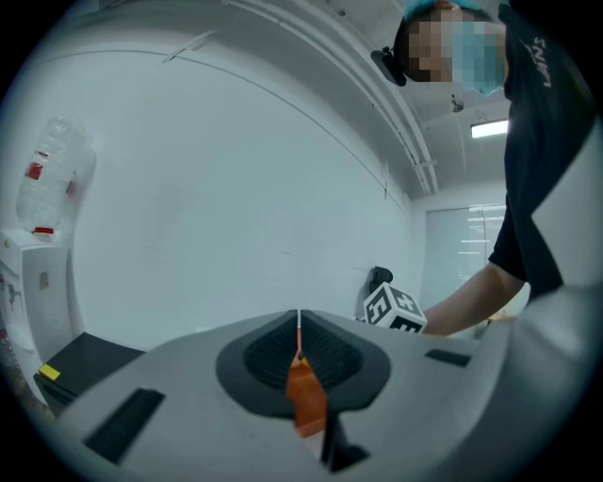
The spot at column 206, row 295 or the spot at column 286, row 181, farther from camera?
spot at column 286, row 181
The spot at column 405, row 180 or the spot at column 285, row 192, farther from camera?
spot at column 405, row 180
The spot at column 310, row 174 or the spot at column 350, row 119, farther from camera?
spot at column 350, row 119
how far away is the spot at column 323, row 115 from the camera in this shot
I need it in centimeters. Roughly is fine. Number only.
106
Taking depth into account, what's the distance between the spot at column 405, row 180 and the spot at column 350, row 119? I need it in centimeters. Roughly is fine. Number only.
197
